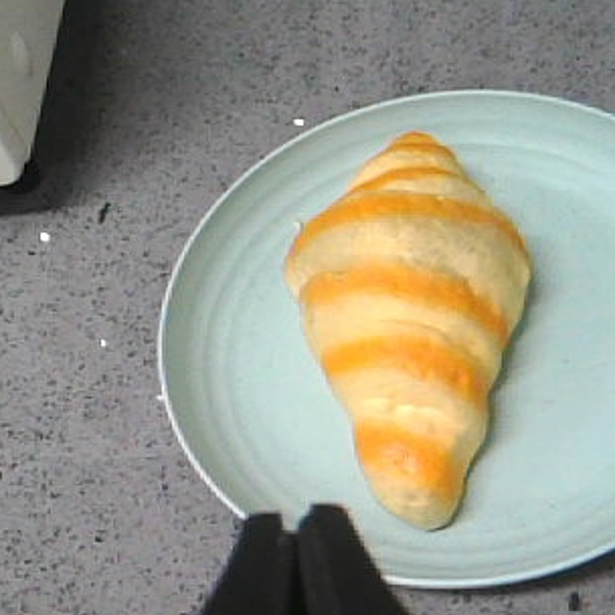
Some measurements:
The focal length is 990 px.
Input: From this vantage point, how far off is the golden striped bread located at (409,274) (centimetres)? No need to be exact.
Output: 32 centimetres
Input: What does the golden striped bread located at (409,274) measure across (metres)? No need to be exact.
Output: 0.07 metres
